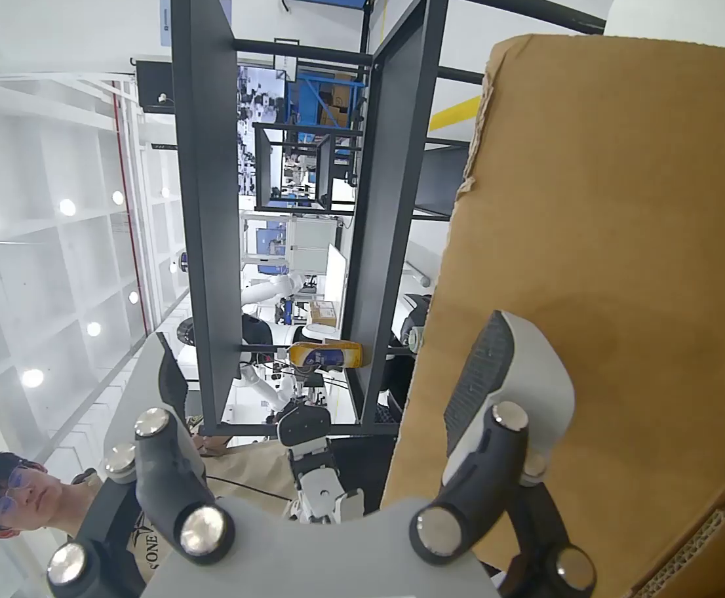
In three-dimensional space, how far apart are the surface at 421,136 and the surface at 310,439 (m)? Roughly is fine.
0.44

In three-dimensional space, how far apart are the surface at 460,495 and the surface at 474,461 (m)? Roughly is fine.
0.01

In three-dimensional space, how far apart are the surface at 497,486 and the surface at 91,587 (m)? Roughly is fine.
0.09

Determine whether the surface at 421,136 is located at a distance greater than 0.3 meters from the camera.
Yes

